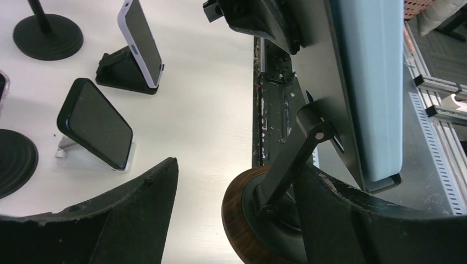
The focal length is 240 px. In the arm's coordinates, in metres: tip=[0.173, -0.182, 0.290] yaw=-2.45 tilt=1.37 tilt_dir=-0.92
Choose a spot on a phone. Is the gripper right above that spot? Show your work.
Phone: at (91, 123)
Where the gripper would land: (234, 162)
Gap right in the image ≈ -0.151 m
Gap up in the image ≈ 0.097 m
Image right, in the arm's axes = (cos(yaw), sin(yaw)) = (cos(-2.45), sin(-2.45)) = (-0.770, -0.638)
Image up, in the arm's axes = (-sin(yaw), cos(yaw)) = (0.638, -0.770)
Move = gap right × image right + gap up × image up = -0.151 × (-0.770, -0.638) + 0.097 × (0.638, -0.770) = (0.178, 0.022) m
New position = tip + move = (0.173, -0.182) + (0.178, 0.022) = (0.351, -0.160) m
Length of the move = √(0.178² + 0.022²) = 0.179 m
Lined up (within 0.02 m)? 0.179 ≥ 0.02, so no
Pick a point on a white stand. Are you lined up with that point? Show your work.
White stand: at (73, 156)
Where the gripper would land: (234, 162)
Gap right in the image ≈ -0.212 m
Gap up in the image ≈ 0.094 m
Image right, in the arm's axes = (cos(yaw), sin(yaw)) = (cos(-2.45), sin(-2.45)) = (-0.770, -0.638)
Image up, in the arm's axes = (-sin(yaw), cos(yaw)) = (0.638, -0.770)
Move = gap right × image right + gap up × image up = -0.212 × (-0.770, -0.638) + 0.094 × (0.638, -0.770) = (0.223, 0.063) m
New position = tip + move = (0.173, -0.182) + (0.223, 0.063) = (0.396, -0.119) m
Length of the move = √(0.223² + 0.063²) = 0.232 m
Lined up (within 0.02 m)? 0.232 ≥ 0.02, so no
